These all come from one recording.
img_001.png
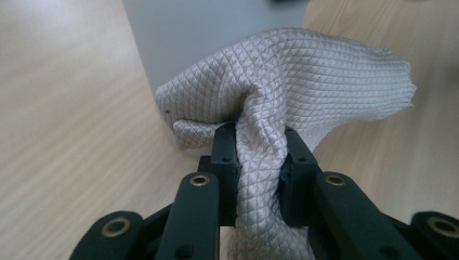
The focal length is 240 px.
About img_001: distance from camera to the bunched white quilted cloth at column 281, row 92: 9.1cm
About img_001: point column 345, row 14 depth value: 29.1cm
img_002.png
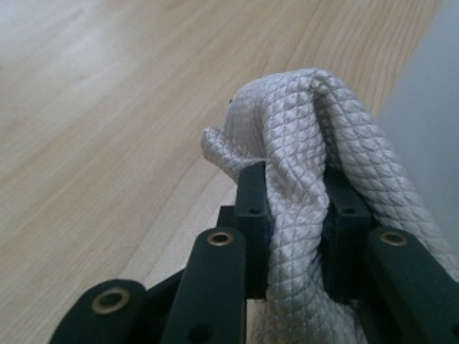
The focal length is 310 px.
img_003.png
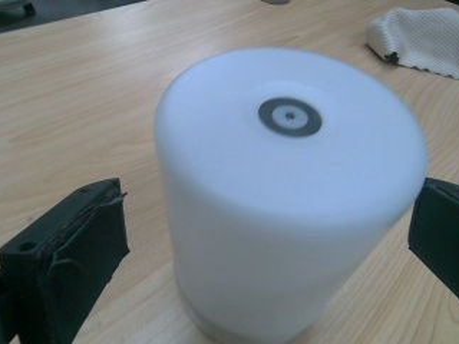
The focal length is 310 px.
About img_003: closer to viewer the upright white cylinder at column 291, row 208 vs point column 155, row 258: the upright white cylinder at column 291, row 208
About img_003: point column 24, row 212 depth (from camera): 20.3cm
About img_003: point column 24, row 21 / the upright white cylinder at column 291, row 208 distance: 192.3cm
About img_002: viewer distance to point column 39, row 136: 18.3cm
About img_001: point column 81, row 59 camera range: 22.0cm
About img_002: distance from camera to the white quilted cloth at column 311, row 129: 8.9cm
